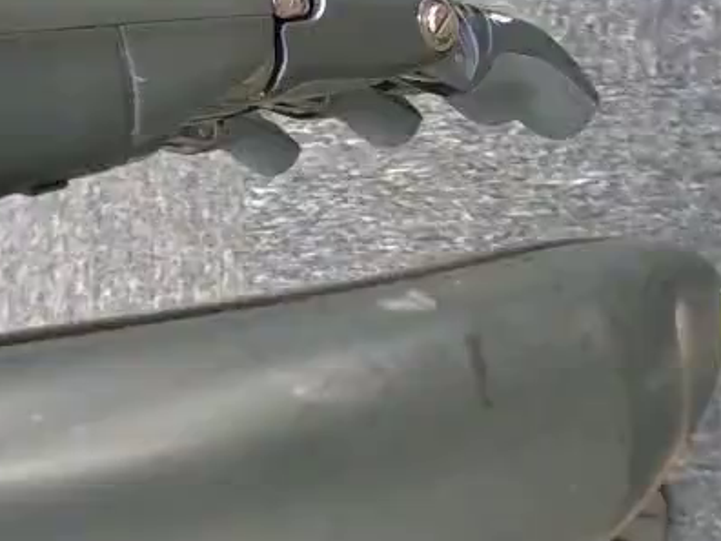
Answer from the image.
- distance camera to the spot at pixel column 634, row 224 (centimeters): 62.1
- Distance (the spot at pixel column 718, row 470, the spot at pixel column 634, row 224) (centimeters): 20.0
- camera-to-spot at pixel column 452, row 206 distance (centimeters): 70.1
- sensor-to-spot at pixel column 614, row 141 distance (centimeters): 63.6
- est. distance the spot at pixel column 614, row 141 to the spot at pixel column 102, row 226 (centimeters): 57.3
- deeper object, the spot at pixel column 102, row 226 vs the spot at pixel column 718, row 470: spot at pixel column 102, row 226
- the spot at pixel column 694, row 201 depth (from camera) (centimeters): 60.2
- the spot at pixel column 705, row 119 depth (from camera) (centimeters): 60.3
